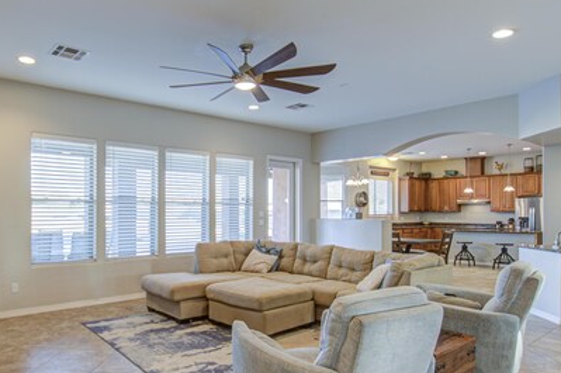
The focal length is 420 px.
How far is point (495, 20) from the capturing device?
3998 mm

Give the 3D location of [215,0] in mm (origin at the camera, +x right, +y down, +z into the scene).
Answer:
(-522, -1435, 3315)

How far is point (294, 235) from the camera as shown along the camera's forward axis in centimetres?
860

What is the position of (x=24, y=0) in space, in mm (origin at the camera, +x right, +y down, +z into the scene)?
(-2010, -1457, 3116)

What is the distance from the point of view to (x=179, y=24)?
3.66m

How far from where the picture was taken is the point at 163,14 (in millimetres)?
3476

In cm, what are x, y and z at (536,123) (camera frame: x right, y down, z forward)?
(316, -77, 595)

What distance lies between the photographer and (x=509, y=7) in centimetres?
378

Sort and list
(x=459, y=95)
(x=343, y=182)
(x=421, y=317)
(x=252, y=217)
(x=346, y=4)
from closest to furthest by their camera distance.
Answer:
(x=421, y=317) → (x=346, y=4) → (x=459, y=95) → (x=252, y=217) → (x=343, y=182)

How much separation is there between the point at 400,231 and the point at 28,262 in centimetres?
1053

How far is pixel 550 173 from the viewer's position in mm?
6605

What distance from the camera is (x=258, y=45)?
13.9ft

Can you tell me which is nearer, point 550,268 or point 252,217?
point 550,268

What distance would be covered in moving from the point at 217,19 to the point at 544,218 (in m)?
5.49

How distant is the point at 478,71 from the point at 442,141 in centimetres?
517

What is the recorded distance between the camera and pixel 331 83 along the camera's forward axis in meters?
5.59

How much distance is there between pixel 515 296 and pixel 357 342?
188 cm

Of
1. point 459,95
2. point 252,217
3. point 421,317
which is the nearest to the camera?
point 421,317

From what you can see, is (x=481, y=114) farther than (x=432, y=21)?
Yes

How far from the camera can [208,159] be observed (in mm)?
7147

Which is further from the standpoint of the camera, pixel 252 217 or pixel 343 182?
pixel 343 182

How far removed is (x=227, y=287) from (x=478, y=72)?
3.85 meters

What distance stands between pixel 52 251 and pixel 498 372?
16.4 ft
